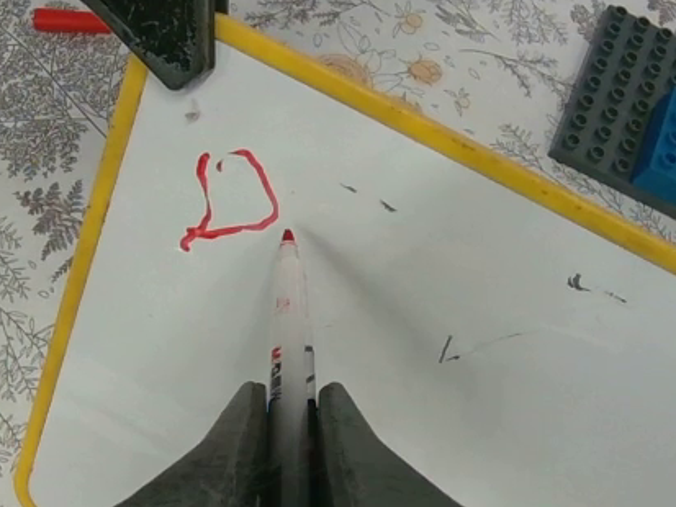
[request] How big is the depth gap between the board at (578,386) and the red-tipped white marker at (290,323) (cm)?
[reply] 4.5 cm, approximately.
[request] How big is the depth gap between the surface at (529,465) and the surface at (187,480) (cm)?
[reply] 12.5 cm, approximately.
[request] I'm checking: the surface at (193,130) further than 27 cm from the camera? Reply YES or NO.
[reply] NO
[request] What depth does the camera see the surface at (436,233) at (cm)?
[reply] The depth is 19.3 cm.
[request] distance camera the surface at (509,216)
Give it in cm.
[reply] 18.7 cm or so.
[request] distance from the red-tipped white marker at (290,323) to the surface at (567,200) (cm)?
[reply] My estimate is 7.8 cm.
